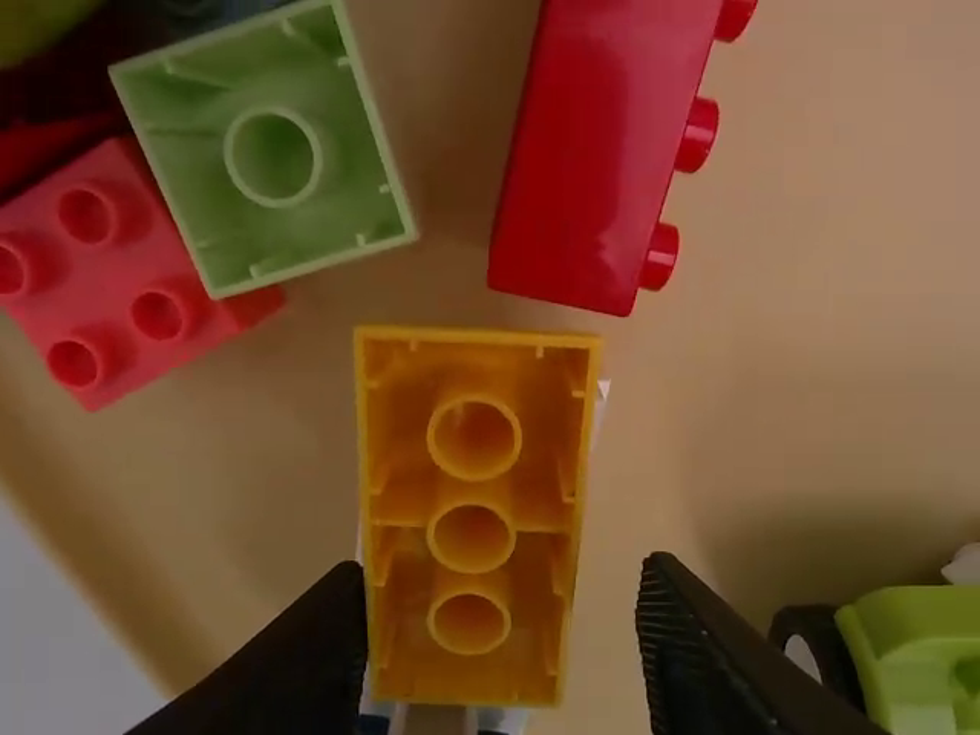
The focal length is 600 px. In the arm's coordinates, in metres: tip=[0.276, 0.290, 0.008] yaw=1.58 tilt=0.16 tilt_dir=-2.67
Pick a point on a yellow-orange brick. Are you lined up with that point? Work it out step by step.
Yellow-orange brick: at (472, 536)
Where the gripper would land: (506, 590)
Error right in the image ≈ -0.005 m
Error up in the image ≈ 0.010 m
Image right, in the arm's axes = (cos(yaw), sin(yaw)) = (cos(1.58), sin(1.58)) = (-0.009, 1.000)
Image up, in the arm's axes = (-sin(yaw), cos(yaw)) = (-1.000, -0.009)
Move = error right × image right + error up × image up = -0.005 × (-0.009, 1.000) + 0.010 × (-1.000, -0.009) = (-0.010, -0.005) m
Target = tip + move = (0.276, 0.290) + (-0.010, -0.005) = (0.266, 0.285) m
Distance to move = √((-0.010)² + (-0.005)²) = 0.011 m
Lined up (within 0.02 m)? 0.011 < 0.02, so yes
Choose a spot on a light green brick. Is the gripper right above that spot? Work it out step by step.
Light green brick: at (345, 190)
Where the gripper would land: (506, 590)
Error right in the image ≈ -0.023 m
Error up in the image ≈ 0.061 m
Image right, in the arm's axes = (cos(yaw), sin(yaw)) = (cos(1.58), sin(1.58)) = (-0.009, 1.000)
Image up, in the arm's axes = (-sin(yaw), cos(yaw)) = (-1.000, -0.009)
Move = error right × image right + error up × image up = -0.023 × (-0.009, 1.000) + 0.061 × (-1.000, -0.009) = (-0.061, -0.024) m
Target = tip + move = (0.276, 0.290) + (-0.061, -0.024) = (0.215, 0.266) m
Distance to move = √((-0.061)² + (-0.024)²) = 0.066 m
Lined up (within 0.02 m)? 0.066 ≥ 0.02, so no
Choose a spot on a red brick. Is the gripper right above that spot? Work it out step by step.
Red brick: at (590, 146)
Where the gripper would land: (506, 590)
Error right in the image ≈ 0.011 m
Error up in the image ≈ 0.066 m
Image right, in the arm's axes = (cos(yaw), sin(yaw)) = (cos(1.58), sin(1.58)) = (-0.009, 1.000)
Image up, in the arm's axes = (-sin(yaw), cos(yaw)) = (-1.000, -0.009)
Move = error right × image right + error up × image up = 0.011 × (-0.009, 1.000) + 0.066 × (-1.000, -0.009) = (-0.066, 0.010) m
Target = tip + move = (0.276, 0.290) + (-0.066, 0.010) = (0.210, 0.300) m
Distance to move = √((-0.066)² + 0.010²) = 0.067 m
Lined up (within 0.02 m)? 0.067 ≥ 0.02, so no
